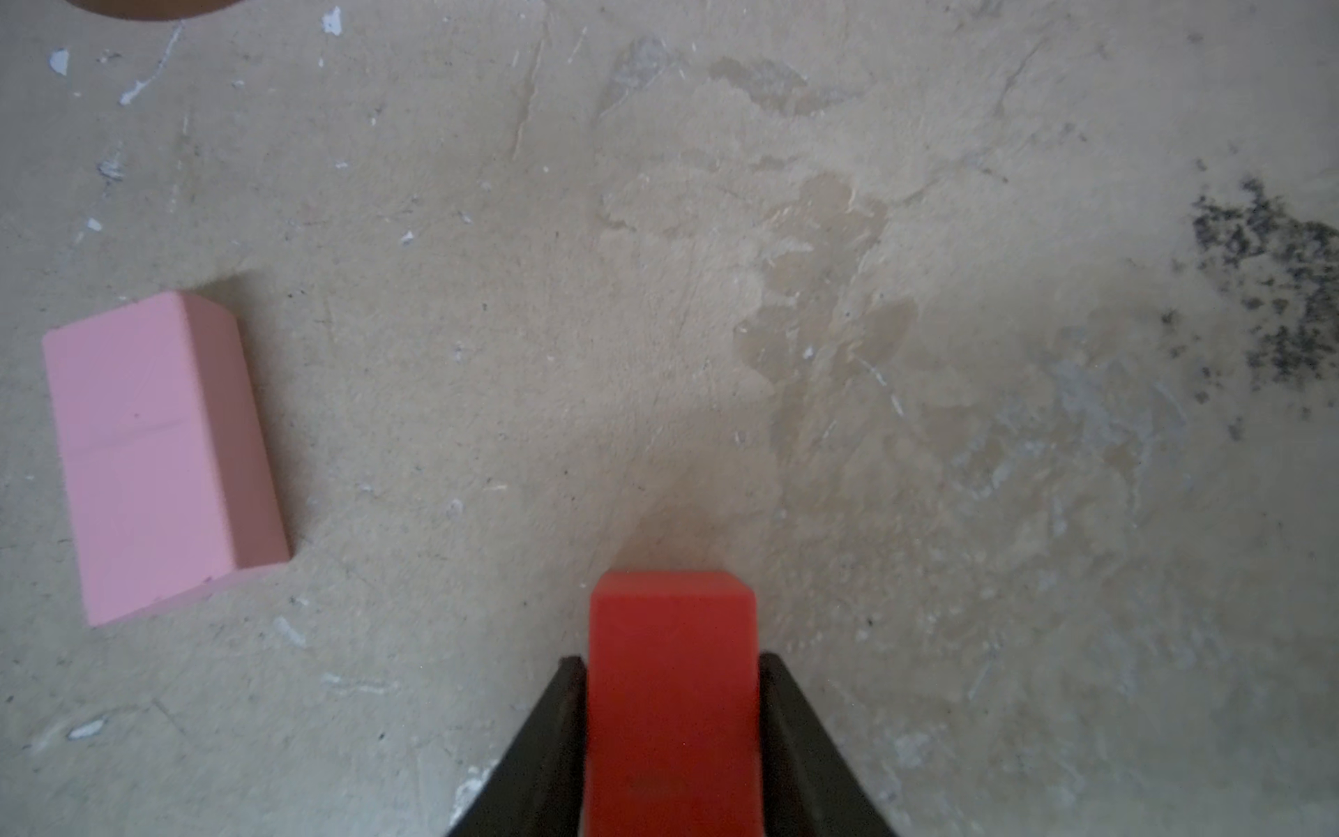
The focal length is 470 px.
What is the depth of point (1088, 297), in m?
0.128
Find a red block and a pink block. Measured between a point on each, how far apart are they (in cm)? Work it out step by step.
Red block: at (671, 681), depth ≈ 8.1 cm
Pink block: at (169, 486), depth ≈ 9.7 cm
Gap across the image ≈ 10.8 cm
Depth gap = 9.7 − 8.1 = 1.6 cm
Straight-line distance = √(gap across the image² + depth gap²) = √(10.8² + 1.6²) = 10.9 cm
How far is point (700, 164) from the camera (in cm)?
13.0
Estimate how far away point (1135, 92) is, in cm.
14.0
